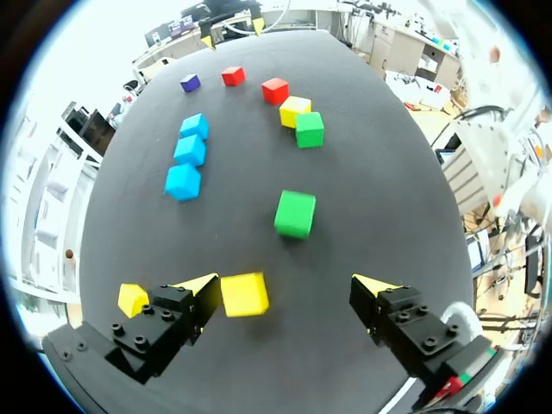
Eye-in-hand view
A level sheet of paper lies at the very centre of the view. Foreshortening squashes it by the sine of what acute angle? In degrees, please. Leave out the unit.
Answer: 67
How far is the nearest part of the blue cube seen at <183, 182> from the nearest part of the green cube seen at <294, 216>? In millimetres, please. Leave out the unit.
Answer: 100
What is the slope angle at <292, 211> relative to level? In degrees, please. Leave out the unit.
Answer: 0
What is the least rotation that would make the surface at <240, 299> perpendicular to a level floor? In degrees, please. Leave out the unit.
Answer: 88
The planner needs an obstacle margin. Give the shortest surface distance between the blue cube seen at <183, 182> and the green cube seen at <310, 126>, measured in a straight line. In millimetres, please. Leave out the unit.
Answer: 119
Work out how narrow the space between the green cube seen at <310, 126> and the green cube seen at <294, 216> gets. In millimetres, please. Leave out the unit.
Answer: 72
